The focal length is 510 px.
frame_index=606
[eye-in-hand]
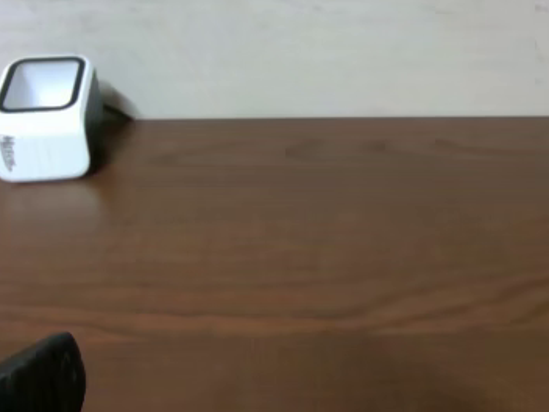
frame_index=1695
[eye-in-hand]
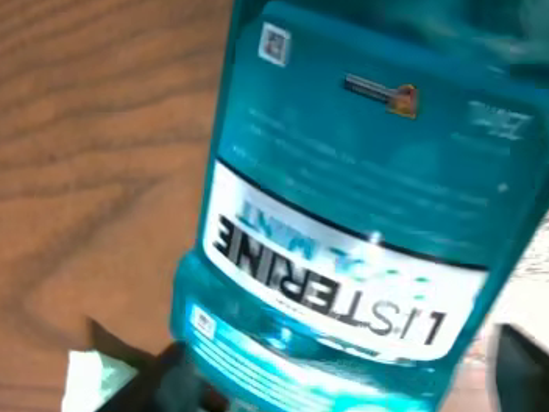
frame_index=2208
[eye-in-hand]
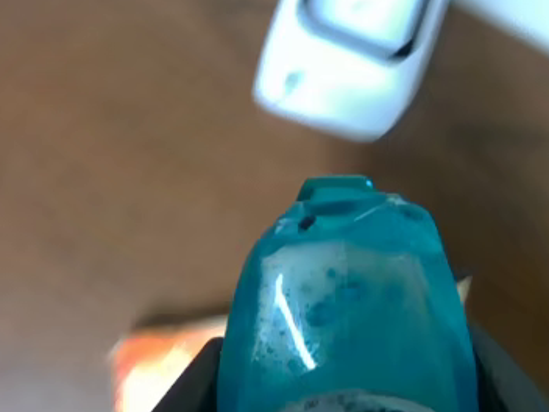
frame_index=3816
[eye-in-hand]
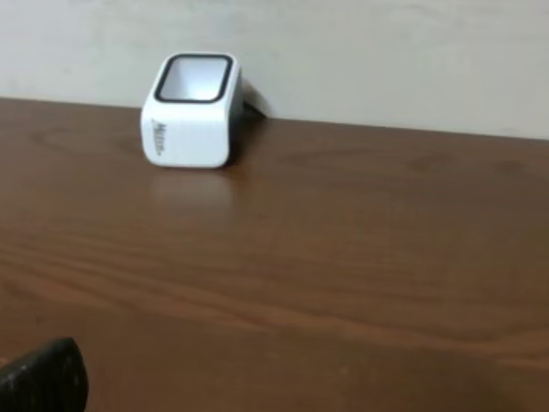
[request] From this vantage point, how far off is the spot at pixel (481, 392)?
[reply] 284 millimetres.
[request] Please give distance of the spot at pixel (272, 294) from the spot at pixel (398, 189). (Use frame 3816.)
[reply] 181 millimetres.
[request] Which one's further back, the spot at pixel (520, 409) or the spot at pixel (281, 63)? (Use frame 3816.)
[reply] The spot at pixel (281, 63).
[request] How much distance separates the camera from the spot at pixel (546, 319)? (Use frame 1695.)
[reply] 123 millimetres.
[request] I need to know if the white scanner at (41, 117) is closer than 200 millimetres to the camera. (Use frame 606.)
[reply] No.
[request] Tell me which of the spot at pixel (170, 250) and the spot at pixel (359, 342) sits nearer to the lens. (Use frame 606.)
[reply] The spot at pixel (359, 342).
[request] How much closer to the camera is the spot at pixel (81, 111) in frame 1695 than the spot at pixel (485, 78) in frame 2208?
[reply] 204 millimetres.
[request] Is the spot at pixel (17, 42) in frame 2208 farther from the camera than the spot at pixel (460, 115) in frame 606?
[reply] No.
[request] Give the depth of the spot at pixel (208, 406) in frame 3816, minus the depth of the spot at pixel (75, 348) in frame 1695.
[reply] 83 millimetres.
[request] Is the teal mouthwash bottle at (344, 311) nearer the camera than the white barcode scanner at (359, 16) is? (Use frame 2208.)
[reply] Yes.
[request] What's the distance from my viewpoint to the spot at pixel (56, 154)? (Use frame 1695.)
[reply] 167 millimetres.
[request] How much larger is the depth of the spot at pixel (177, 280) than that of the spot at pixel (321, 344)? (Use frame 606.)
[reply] 62 millimetres.
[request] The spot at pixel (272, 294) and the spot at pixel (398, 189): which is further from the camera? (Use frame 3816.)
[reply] The spot at pixel (398, 189).
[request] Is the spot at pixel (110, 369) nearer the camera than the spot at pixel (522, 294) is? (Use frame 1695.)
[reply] No.
